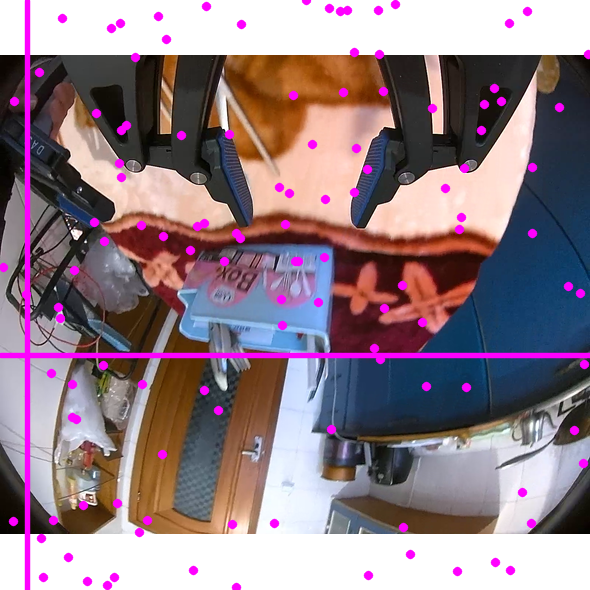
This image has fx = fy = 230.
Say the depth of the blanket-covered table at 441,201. 0.178 m
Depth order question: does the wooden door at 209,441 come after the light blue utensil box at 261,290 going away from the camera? Yes
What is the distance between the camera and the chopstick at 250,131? 0.157 m
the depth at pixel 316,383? 0.204 m
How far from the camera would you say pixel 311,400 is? 1.449 m
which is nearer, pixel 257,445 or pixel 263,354 Pixel 257,445
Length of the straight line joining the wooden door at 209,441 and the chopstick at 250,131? 1.511 m
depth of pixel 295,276 0.235 m
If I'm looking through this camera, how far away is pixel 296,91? 0.128 m
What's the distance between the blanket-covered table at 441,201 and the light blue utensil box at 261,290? 0.202 m
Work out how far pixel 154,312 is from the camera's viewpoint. 0.645 m
